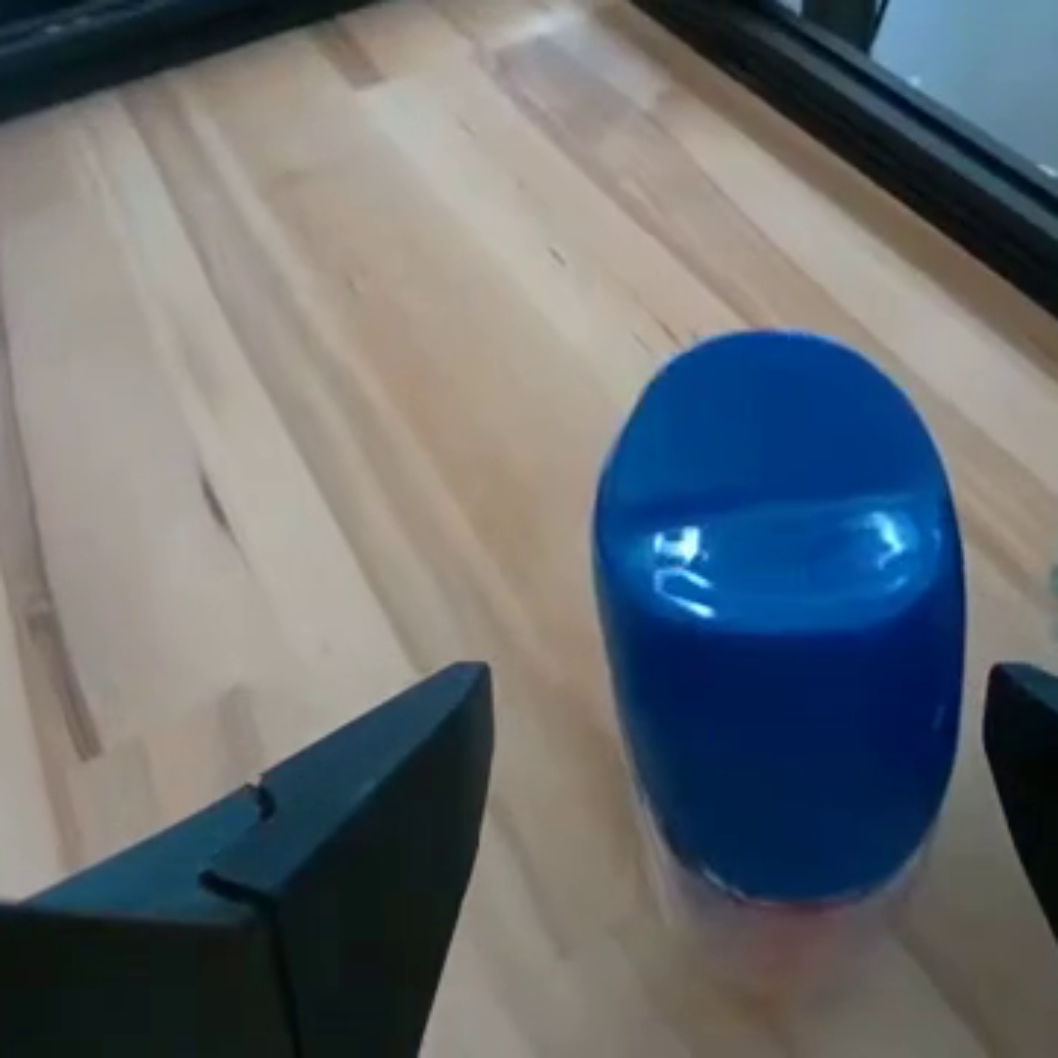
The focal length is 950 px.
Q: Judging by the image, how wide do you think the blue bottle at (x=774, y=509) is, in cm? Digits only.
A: 3.6
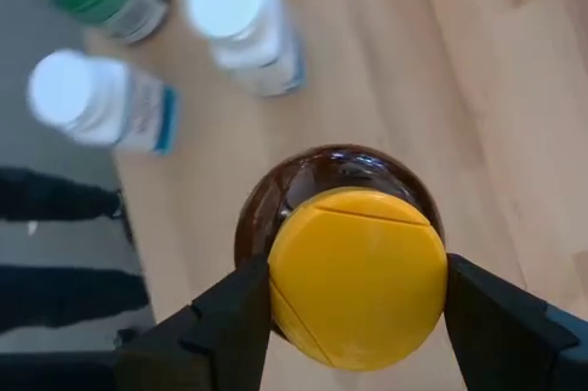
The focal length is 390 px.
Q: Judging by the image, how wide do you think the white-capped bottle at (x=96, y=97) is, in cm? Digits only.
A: 5.0
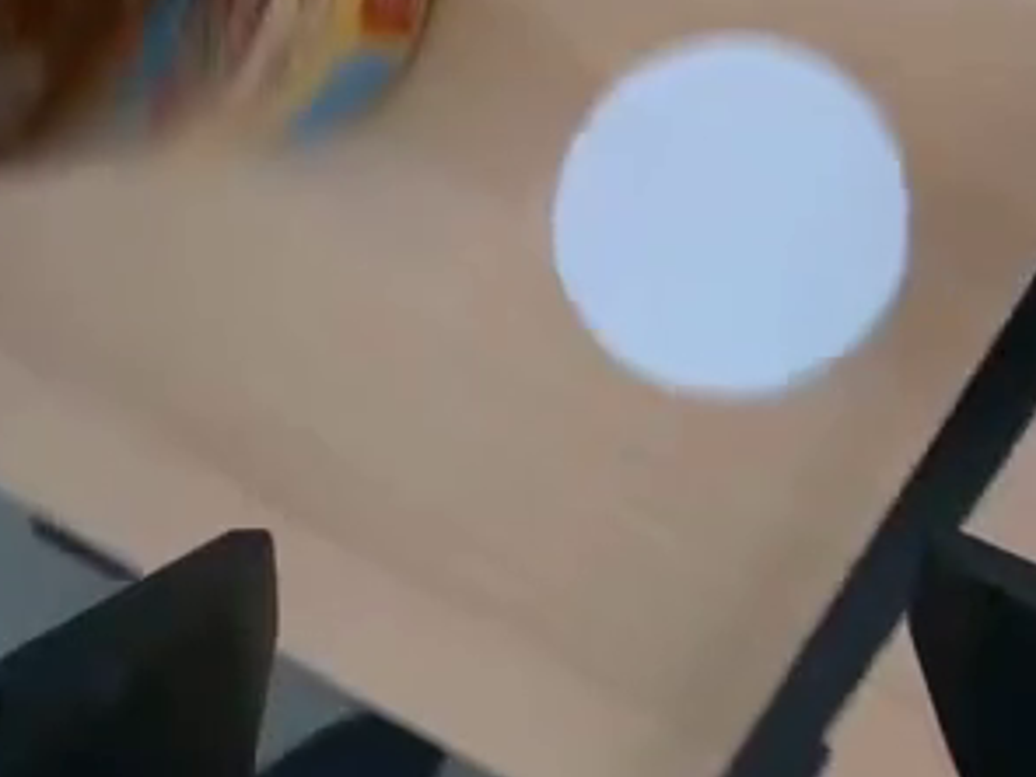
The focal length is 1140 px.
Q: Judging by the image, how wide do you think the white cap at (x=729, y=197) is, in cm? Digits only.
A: 4.4
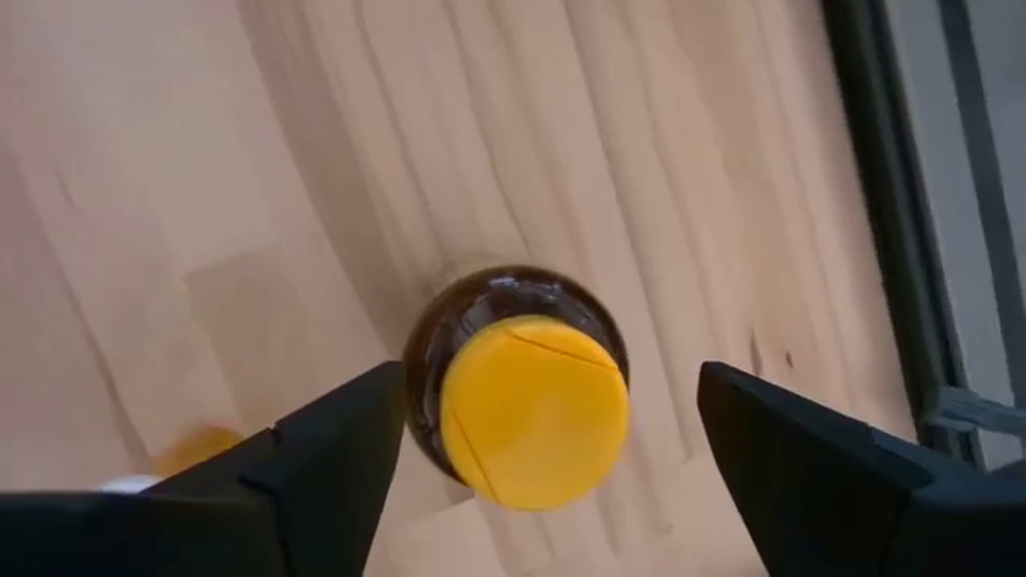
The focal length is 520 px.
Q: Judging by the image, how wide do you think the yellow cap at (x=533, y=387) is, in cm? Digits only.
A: 4.6
